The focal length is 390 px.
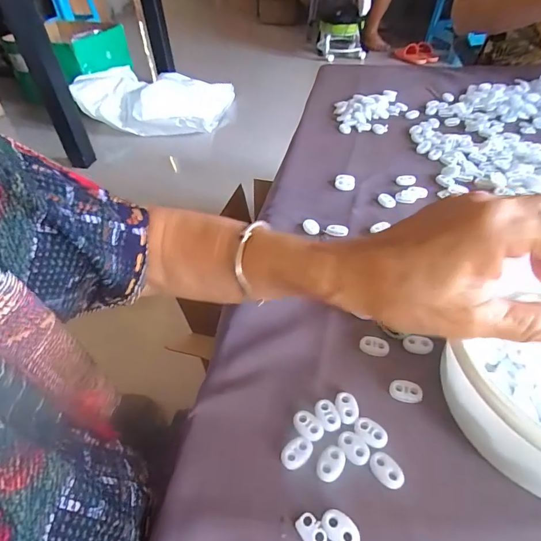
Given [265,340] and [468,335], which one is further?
[265,340]

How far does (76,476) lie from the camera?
0.197 metres

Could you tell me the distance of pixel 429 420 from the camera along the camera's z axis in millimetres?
268

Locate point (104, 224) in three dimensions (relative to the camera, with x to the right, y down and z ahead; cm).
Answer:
(-10.7, -2.9, 25.0)

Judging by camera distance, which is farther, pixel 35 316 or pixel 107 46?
pixel 107 46

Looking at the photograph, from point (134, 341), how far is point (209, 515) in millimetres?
432

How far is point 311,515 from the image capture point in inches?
9.05

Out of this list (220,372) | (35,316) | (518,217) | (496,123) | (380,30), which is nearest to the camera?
(518,217)

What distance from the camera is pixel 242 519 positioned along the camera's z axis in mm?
231

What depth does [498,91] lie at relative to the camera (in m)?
0.608

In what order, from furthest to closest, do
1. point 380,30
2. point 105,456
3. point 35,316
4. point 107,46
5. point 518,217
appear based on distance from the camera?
1. point 380,30
2. point 107,46
3. point 105,456
4. point 35,316
5. point 518,217

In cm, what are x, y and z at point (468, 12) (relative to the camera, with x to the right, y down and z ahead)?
(31.3, -40.8, 61.5)

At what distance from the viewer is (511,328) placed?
7.09 inches

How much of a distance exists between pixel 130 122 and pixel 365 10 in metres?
1.253

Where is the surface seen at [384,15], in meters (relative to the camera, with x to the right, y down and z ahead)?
(0.627, -1.408, 2.139)

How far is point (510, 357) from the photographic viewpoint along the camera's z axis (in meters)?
0.255

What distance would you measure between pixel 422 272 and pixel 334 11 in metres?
2.361

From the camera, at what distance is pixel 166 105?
1780 millimetres

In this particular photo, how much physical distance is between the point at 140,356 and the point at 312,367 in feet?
1.342

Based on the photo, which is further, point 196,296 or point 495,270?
point 196,296

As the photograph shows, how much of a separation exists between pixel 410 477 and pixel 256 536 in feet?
0.328

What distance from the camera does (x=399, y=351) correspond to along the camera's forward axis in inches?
12.06

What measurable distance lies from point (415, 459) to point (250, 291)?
0.500 ft
